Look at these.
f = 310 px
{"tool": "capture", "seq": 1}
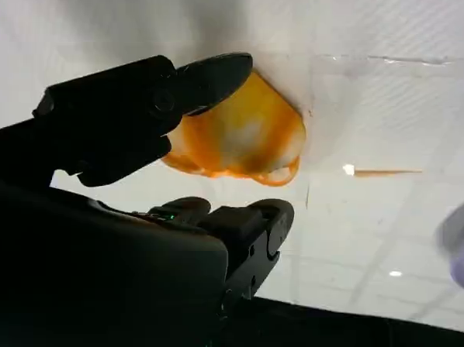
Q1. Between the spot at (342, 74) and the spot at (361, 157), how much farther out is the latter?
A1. Approx. 4.3 cm

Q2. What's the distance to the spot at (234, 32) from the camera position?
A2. Approx. 16.8 cm

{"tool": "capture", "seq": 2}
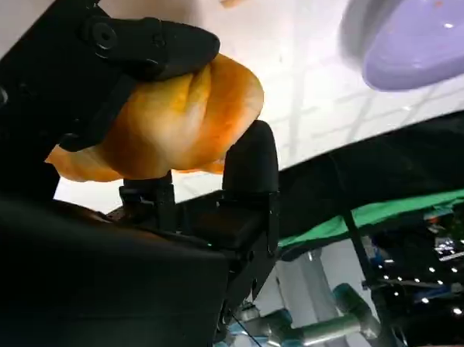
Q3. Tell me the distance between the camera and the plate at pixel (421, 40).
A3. Approx. 24.3 cm

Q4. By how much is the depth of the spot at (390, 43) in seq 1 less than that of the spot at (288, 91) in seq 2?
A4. 12.7 cm

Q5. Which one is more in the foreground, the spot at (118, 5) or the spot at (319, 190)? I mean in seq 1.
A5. The spot at (118, 5)

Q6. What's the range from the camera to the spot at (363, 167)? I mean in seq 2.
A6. Approx. 79.9 cm

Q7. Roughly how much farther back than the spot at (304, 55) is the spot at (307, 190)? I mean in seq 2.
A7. Approx. 52.7 cm

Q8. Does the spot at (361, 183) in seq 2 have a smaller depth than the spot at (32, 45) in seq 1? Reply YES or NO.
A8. NO

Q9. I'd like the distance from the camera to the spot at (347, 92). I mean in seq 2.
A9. Approx. 31.0 cm

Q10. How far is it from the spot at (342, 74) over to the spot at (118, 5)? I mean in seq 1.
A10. Approx. 13.3 cm

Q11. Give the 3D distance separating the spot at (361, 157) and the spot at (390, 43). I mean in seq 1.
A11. Approx. 8.3 cm

